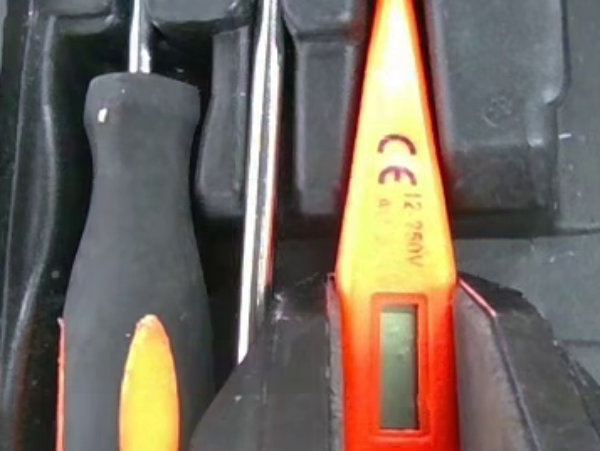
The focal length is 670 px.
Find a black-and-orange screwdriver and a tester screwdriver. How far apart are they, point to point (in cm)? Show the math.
Black-and-orange screwdriver: pixel (126, 409), depth ≈ 9.2 cm
Tester screwdriver: pixel (395, 278), depth ≈ 9.0 cm
Offset across the image ≈ 4.2 cm
Depth offset = 9.2 − 9.0 = 0.2 cm
Straight-line distance = √(offset across the image² + depth offset²) = √(4.2² + 0.2²) = 4.2 cm
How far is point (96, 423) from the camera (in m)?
0.093
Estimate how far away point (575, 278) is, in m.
0.105
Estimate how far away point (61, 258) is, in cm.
10.4
